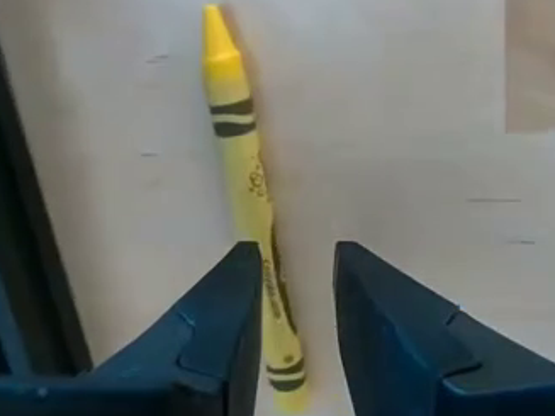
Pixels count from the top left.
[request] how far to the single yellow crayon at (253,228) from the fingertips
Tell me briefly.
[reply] The separation between the fingertips and the single yellow crayon at (253,228) measures 1.7 centimeters.
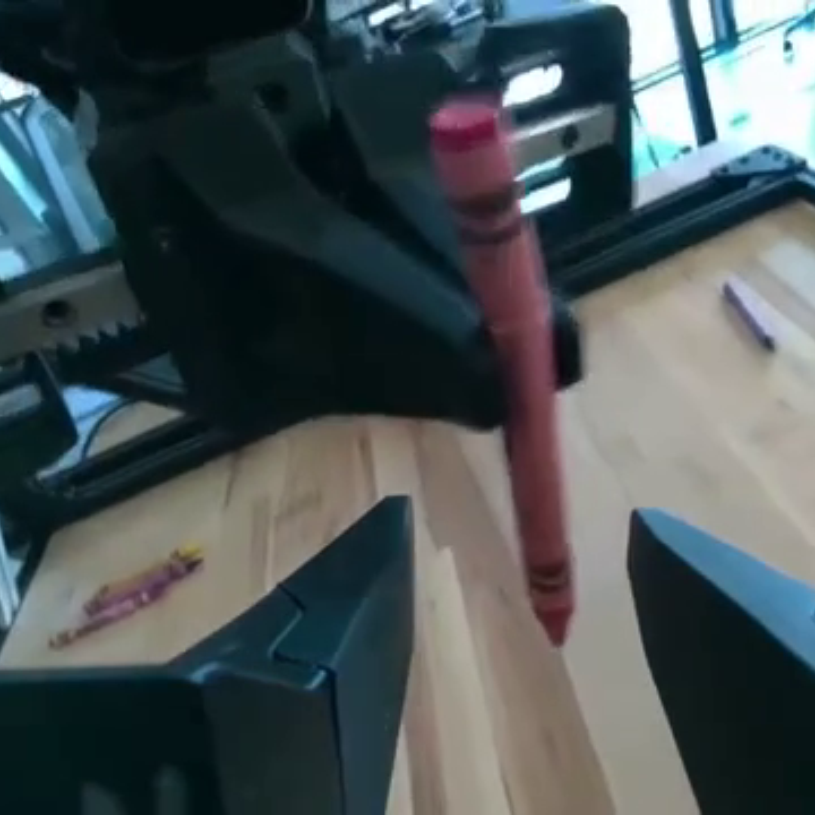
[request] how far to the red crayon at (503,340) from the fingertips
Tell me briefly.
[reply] The separation between the fingertips and the red crayon at (503,340) measures 3.2 centimeters.
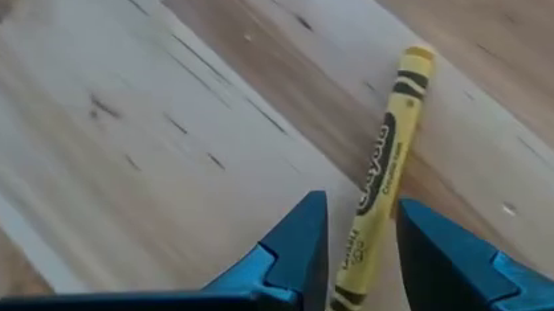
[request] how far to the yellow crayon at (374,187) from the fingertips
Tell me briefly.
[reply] The separation between the fingertips and the yellow crayon at (374,187) measures 0.9 centimeters.
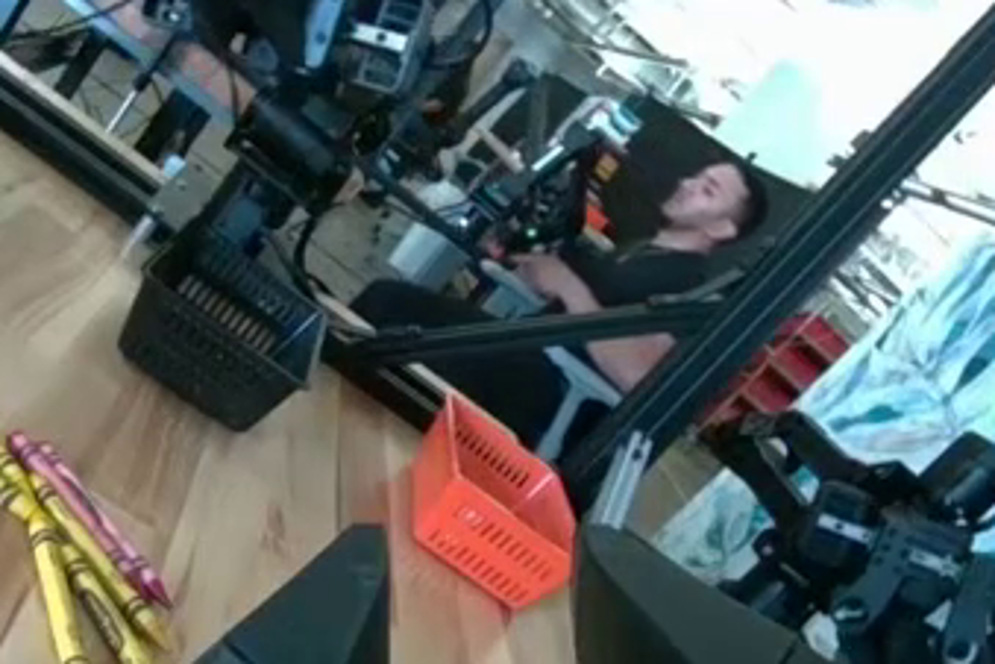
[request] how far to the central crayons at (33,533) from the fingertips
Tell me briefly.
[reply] The separation between the fingertips and the central crayons at (33,533) measures 30.5 centimeters.
